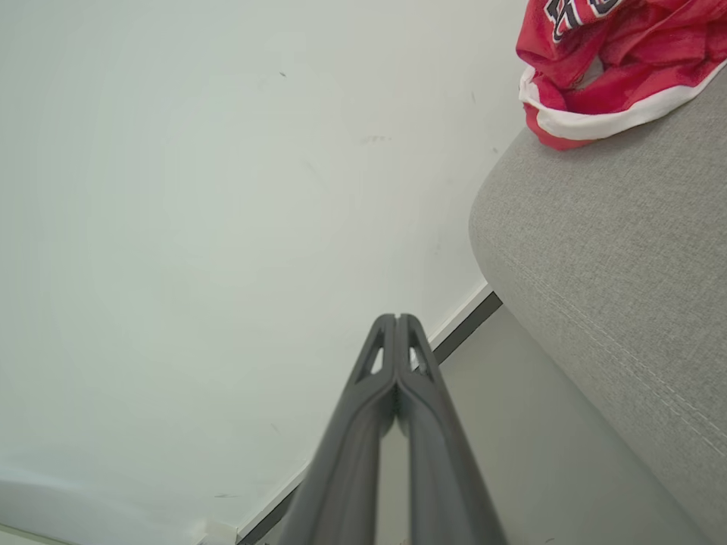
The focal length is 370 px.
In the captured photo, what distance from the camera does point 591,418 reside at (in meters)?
0.497

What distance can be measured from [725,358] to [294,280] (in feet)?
2.153

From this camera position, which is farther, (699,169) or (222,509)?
(222,509)

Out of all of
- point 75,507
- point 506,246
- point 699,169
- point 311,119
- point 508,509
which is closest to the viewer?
point 699,169

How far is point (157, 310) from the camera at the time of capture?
73.2cm

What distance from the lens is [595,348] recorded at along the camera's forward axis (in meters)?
0.223

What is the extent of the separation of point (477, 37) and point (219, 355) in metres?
0.752

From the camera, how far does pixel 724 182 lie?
0.567 ft

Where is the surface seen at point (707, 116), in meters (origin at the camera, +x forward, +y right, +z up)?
(0.198, 0.202, 0.094)

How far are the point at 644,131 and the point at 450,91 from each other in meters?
0.437

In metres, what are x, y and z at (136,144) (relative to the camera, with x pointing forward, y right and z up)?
(0.620, -0.355, 0.200)

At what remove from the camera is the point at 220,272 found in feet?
2.337

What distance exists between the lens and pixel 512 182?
372 mm

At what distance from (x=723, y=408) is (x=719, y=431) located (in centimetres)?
1.1

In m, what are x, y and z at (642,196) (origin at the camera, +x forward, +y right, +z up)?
(0.217, 0.175, 0.049)

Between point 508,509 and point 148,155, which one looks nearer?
point 508,509

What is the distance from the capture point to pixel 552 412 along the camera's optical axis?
0.553 meters

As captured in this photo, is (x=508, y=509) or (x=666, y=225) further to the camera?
(x=508, y=509)

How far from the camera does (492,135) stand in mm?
653

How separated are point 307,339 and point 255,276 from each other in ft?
0.557

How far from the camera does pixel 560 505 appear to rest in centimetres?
45.8

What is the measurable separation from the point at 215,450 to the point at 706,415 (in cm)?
96.6

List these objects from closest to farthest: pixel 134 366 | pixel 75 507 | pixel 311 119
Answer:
pixel 311 119 < pixel 134 366 < pixel 75 507
